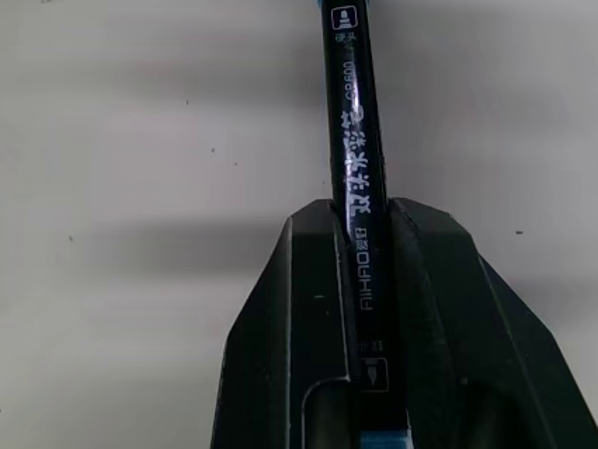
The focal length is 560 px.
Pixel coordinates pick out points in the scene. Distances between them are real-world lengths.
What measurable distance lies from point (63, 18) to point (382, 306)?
0.115 metres

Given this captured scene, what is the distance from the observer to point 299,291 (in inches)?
2.73

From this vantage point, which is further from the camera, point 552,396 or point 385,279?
point 385,279

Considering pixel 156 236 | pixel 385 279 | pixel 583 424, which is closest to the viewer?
pixel 583 424

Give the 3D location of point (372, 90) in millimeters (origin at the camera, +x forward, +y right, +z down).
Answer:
(98, 13, -24)

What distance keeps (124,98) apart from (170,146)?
0.018 meters

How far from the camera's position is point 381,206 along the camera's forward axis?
0.091 m

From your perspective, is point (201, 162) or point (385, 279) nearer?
point (385, 279)

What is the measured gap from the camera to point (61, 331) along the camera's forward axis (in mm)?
133

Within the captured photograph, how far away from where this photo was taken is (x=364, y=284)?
8.7 centimetres

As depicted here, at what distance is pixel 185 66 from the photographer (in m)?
0.146

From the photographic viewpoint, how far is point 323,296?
0.069 m

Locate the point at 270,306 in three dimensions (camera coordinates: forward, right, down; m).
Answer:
(0.069, -0.004, 0.010)

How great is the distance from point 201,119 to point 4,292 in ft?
0.212

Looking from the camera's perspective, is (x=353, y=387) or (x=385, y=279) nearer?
(x=353, y=387)

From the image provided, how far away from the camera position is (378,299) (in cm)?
8.6

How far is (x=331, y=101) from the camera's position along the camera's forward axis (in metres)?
0.099

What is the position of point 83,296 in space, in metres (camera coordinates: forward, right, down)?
(0.135, -0.053, 0.018)

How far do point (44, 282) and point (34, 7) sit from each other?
0.072 metres

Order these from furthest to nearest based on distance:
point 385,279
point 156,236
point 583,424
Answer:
1. point 156,236
2. point 385,279
3. point 583,424

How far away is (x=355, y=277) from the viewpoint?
88 millimetres

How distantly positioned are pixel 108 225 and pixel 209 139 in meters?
0.034

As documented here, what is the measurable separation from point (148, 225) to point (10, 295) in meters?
0.036
